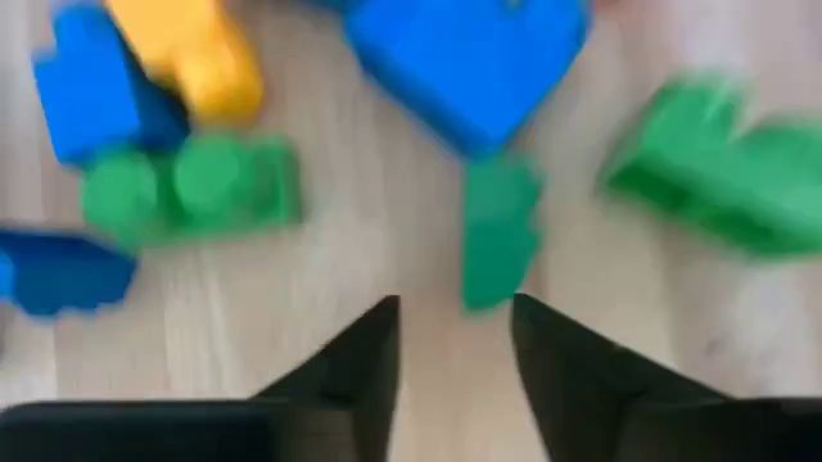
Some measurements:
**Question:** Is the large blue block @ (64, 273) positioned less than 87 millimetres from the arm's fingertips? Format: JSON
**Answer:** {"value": false}

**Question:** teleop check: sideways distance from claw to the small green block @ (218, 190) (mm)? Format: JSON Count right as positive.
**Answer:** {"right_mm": -73}

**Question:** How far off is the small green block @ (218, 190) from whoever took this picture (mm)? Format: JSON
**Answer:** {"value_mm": 132}

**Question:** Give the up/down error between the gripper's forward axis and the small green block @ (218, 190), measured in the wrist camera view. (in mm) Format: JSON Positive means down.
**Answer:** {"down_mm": -24}

